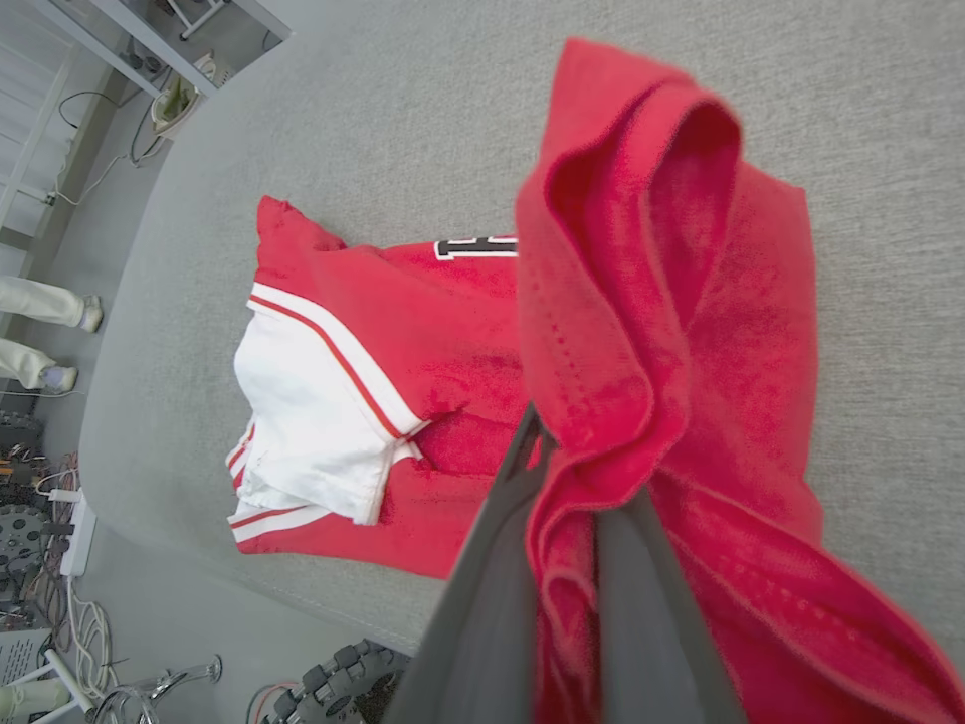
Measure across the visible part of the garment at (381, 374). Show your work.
Real span ≈ 16.1 cm
Edges: (352, 556), (402, 246)
Span in the image = √((402 - 352)² + (556 - 246)²) = 314 px
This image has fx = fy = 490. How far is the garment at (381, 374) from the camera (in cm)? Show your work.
Distance from the camera = focal length · real span / span in the image = 490 · 16.1 / 314 = 25.1 cm
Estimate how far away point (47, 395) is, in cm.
199.7
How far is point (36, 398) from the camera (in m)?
2.004
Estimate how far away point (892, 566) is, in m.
0.141
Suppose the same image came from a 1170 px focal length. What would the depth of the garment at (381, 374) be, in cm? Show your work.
Distance from the camera = focal length · real span / span in the image = 1170 · 16.1 / 314 = 60.0 cm
